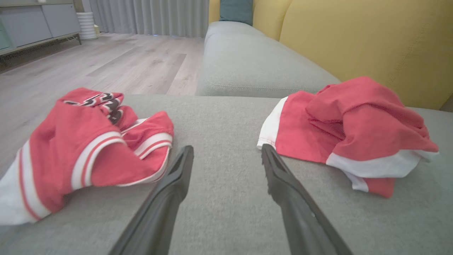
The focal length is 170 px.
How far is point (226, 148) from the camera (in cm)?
24.2
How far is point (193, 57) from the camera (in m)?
2.078
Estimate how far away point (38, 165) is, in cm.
15.2
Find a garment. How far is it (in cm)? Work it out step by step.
Position in the image: (347, 128)
Endpoints: (338, 167), (375, 81)
Size in pixels = √((375 - 338)² + (167 - 81)²) = 94 px
Real size ≈ 10.3 cm
Depth = focal length × real size / size in pixels = 170 × 10.3 / 94 = 18.6 cm
